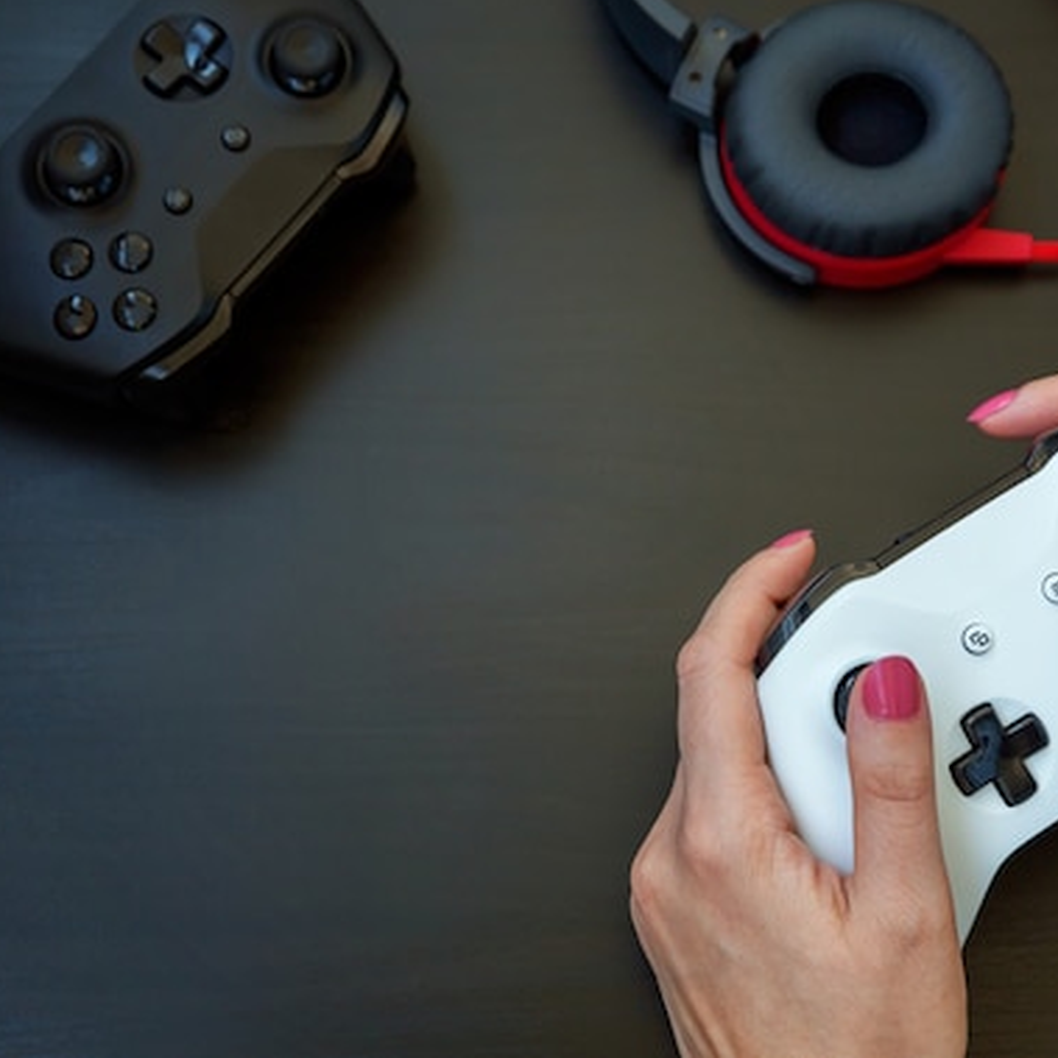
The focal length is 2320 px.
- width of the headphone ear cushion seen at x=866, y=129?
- 8.1 centimeters or so.
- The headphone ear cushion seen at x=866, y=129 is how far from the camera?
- Roughly 66.3 centimeters.
